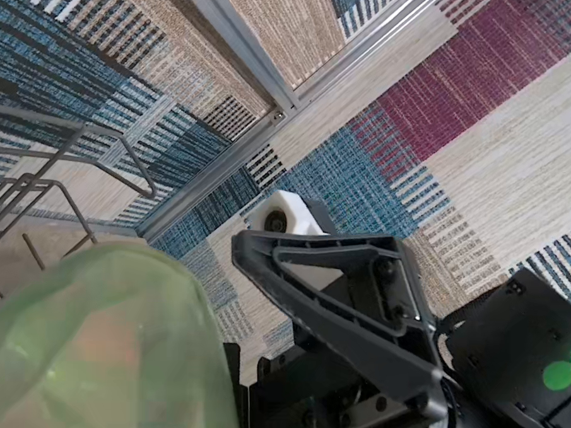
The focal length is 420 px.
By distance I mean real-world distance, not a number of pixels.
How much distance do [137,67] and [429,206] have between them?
0.49 metres

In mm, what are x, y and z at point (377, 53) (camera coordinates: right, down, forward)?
(155, -261, 779)

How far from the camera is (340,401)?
7.81 inches

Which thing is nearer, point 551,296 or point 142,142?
point 551,296

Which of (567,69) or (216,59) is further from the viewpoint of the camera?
(567,69)

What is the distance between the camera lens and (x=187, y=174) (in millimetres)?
807

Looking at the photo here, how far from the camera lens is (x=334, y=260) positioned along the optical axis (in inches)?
6.98

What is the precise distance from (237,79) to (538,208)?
1.610 feet

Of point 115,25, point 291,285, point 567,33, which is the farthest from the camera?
point 567,33

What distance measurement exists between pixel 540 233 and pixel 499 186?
0.09 m

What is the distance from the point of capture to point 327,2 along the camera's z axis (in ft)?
2.09

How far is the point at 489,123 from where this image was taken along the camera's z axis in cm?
71.3

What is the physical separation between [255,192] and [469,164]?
369mm

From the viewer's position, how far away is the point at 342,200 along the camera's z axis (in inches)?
30.31

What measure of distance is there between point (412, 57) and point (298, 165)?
0.834 feet

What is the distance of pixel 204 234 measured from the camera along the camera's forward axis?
844 millimetres

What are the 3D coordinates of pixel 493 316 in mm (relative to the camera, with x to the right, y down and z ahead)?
(106, 50, 228)

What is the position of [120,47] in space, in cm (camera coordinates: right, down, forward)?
(-19.3, -17.9, 48.4)

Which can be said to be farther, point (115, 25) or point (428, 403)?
point (115, 25)

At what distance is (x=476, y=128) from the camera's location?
0.72 metres

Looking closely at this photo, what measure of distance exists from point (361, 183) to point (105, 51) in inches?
18.01

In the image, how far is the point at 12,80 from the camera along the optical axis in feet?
1.42

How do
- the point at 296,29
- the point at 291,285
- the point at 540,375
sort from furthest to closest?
the point at 296,29
the point at 540,375
the point at 291,285
